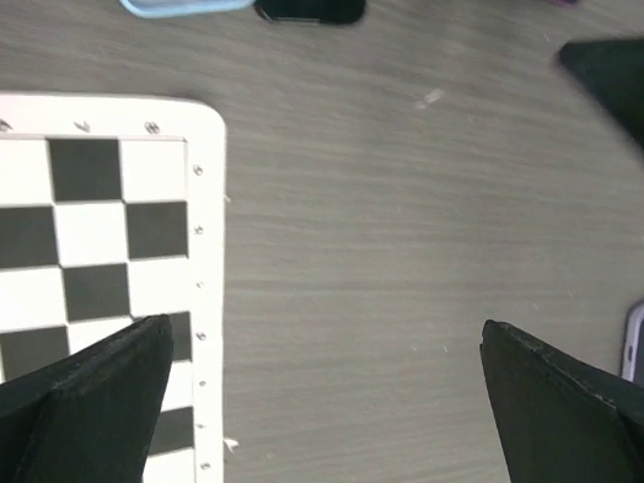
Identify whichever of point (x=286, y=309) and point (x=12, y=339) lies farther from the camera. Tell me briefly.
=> Looks like point (x=286, y=309).
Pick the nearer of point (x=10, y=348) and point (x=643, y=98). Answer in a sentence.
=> The nearer one is point (x=643, y=98).
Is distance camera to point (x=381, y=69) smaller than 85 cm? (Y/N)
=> Y.
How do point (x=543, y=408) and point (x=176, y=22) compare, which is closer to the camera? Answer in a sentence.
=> The nearer one is point (x=543, y=408).
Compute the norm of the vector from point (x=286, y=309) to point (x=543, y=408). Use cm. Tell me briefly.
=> Estimated: 29.0 cm.
